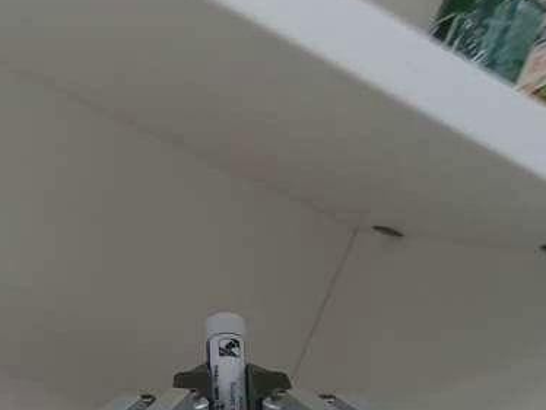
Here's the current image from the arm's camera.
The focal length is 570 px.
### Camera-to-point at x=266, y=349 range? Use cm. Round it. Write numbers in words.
thirty-eight centimetres

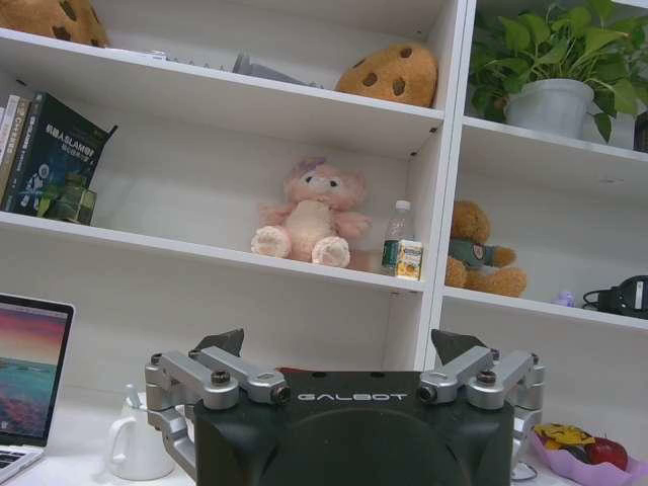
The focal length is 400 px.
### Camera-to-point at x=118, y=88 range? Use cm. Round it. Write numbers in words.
eighty-six centimetres

